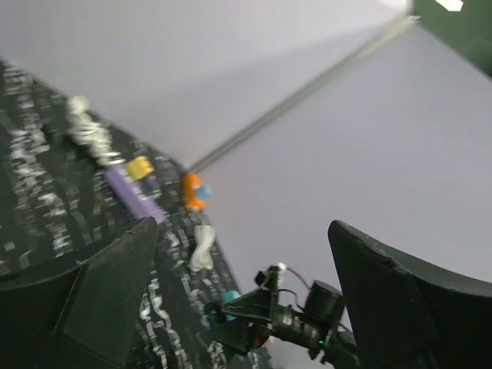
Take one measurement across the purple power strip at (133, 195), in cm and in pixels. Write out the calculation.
Physical size ≈ 4.3 cm
Endpoints: (124, 203), (140, 190)
Size in pixels = sqrt((140 - 124)^2 + (203 - 190)^2) = 21 px
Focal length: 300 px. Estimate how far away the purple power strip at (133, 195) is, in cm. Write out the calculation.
Depth = focal length * physical size / size in pixels = 300 * 4.3 / 21 = 61.4 cm
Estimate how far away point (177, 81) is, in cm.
79.8
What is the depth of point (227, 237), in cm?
101.9
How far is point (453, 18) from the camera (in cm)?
246.2
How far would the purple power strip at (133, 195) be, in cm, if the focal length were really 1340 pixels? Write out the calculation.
Depth = focal length * physical size / size in pixels = 1340 * 4.3 / 21 = 274.4 cm
